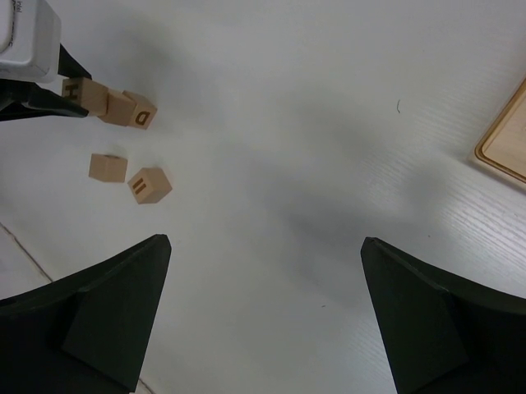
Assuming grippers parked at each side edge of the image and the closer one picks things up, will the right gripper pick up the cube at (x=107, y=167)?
No.
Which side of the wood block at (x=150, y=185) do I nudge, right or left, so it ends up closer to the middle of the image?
Left.
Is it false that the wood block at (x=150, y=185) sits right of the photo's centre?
Yes.
